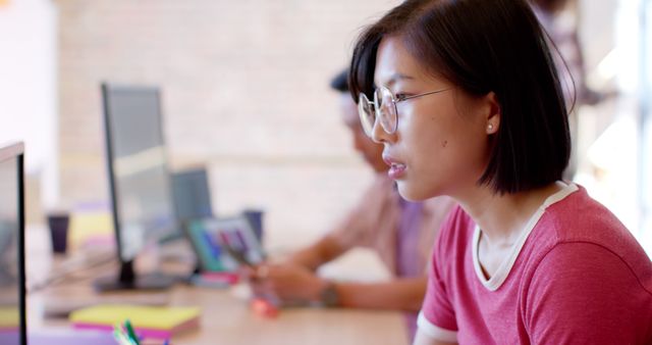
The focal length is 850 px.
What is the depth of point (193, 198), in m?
2.947
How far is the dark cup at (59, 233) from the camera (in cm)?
272.5
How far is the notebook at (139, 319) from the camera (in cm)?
180.0
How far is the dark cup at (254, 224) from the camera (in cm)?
294.9
